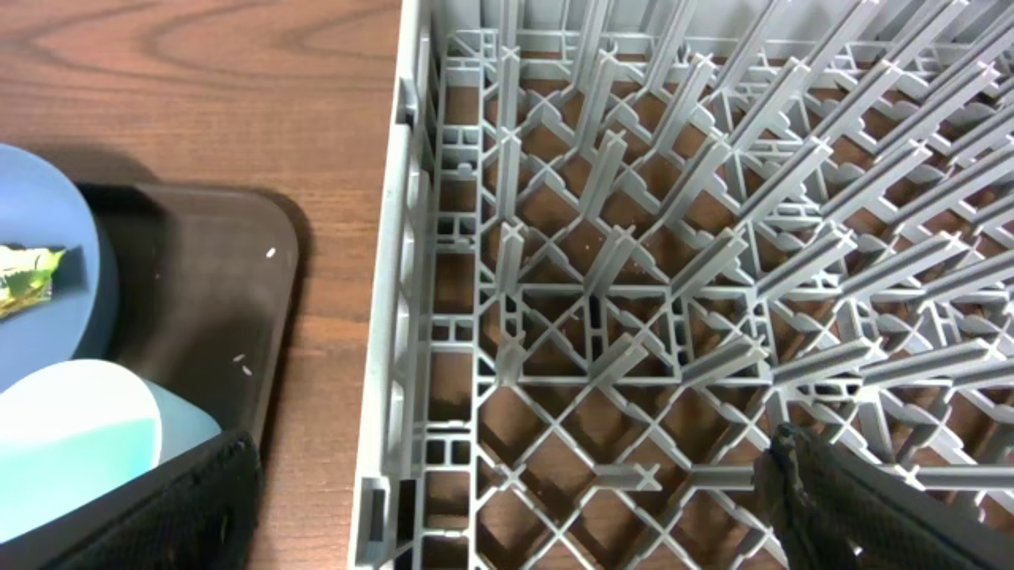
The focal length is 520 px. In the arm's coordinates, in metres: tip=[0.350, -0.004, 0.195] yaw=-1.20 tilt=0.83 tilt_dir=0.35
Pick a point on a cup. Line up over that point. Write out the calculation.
Cup: pixel (97, 425)
Going straight down, the gripper lands at: (492, 491)
Offset right in the picture ≈ -0.180 m
Offset up in the picture ≈ 0.025 m
Picture right, in the arm's axes = (cos(yaw), sin(yaw)) = (cos(-1.20), sin(-1.20)) = (0.362, -0.932)
Picture up, in the arm's axes = (-sin(yaw), cos(yaw)) = (0.932, 0.362)
Move = offset right · picture right + offset up · picture up = -0.180 · (0.362, -0.932) + 0.025 · (0.932, 0.362) = (-0.042, 0.177) m
Target = tip + move = (0.350, -0.004) + (-0.042, 0.177) = (0.308, 0.173) m
Distance to move = √((-0.042)² + 0.177²) = 0.182 m
Lined up before the move (within 0.02 m)? 0.182 ≥ 0.02, so no
